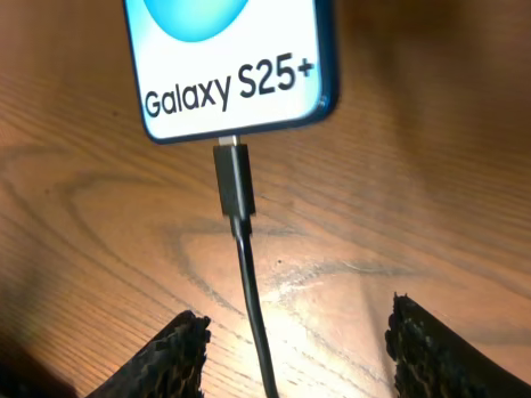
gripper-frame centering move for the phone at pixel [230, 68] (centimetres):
left by 1.4 and up by 6.3
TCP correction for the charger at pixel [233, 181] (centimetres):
left by 1.5 and up by 3.1
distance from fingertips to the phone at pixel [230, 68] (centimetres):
7.3
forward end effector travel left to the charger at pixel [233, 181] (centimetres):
3.2
